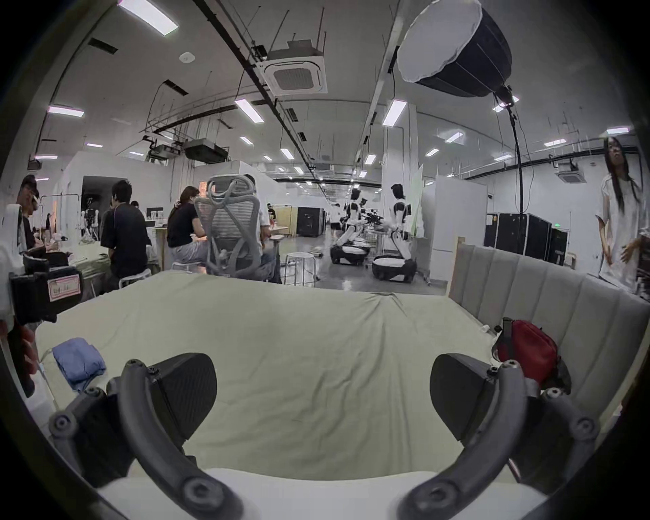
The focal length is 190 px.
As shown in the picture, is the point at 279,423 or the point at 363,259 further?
the point at 363,259

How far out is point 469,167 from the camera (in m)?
5.695

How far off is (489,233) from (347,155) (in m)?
5.996

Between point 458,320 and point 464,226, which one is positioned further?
point 464,226

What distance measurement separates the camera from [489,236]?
3320mm

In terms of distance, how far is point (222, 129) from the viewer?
556.3cm

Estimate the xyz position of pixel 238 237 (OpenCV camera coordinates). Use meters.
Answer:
(-0.608, -0.161, 1.265)

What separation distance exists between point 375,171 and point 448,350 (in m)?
7.346

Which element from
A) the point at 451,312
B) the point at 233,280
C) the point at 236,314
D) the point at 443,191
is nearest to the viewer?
the point at 236,314

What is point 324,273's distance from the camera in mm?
3207

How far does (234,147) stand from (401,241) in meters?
7.121

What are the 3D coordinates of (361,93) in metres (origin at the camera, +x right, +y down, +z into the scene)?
(1.037, -4.777, 4.117)

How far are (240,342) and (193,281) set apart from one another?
710 mm

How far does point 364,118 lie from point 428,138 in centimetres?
239.9

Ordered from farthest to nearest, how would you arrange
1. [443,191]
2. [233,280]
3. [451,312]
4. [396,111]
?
[396,111]
[443,191]
[233,280]
[451,312]

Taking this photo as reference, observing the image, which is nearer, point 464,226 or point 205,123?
point 464,226

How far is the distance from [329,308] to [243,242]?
32.09 inches

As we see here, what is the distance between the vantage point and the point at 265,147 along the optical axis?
6.561 metres

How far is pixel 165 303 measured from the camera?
687mm

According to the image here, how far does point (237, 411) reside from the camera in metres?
0.298

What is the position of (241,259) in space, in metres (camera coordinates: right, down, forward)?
(-0.610, -0.009, 1.333)

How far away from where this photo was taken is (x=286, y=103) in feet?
16.147

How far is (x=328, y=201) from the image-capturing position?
738.8 cm
